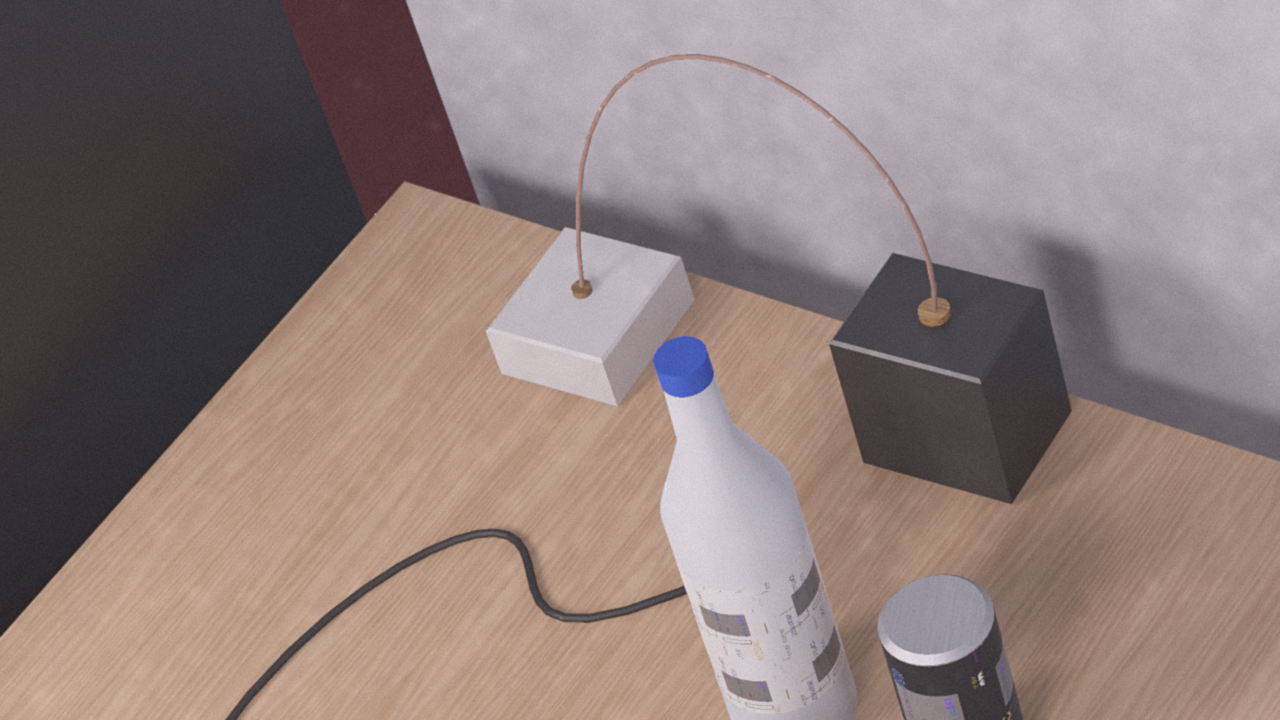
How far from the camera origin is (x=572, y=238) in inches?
106.76

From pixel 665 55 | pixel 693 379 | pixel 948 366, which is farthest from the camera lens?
pixel 665 55

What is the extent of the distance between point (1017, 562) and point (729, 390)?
0.830 ft

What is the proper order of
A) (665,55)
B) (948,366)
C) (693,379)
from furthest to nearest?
(665,55)
(948,366)
(693,379)

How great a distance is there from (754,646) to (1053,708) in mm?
185

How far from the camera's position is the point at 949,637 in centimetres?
229.5

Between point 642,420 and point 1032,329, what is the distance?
11.35 inches

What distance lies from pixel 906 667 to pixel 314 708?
42.2 centimetres

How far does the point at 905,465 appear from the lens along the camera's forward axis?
2546 millimetres

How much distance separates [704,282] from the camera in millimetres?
2718

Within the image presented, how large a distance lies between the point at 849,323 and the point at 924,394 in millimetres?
64

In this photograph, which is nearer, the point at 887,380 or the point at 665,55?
the point at 887,380

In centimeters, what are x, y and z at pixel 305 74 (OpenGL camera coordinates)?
(-23.0, 19.6, -285.1)

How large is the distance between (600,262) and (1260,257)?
17.71 inches

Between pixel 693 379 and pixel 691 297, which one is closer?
pixel 693 379

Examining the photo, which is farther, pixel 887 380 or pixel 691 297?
pixel 691 297

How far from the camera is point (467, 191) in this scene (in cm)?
399.1

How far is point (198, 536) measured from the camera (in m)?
2.664

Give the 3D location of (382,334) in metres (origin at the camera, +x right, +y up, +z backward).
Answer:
(-0.171, 0.017, -2.756)

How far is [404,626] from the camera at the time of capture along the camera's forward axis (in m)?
2.566

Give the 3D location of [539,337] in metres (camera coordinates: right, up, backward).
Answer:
(-0.064, 0.014, -2.654)

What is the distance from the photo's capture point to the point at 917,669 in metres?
2.295

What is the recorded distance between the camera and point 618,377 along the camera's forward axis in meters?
2.647
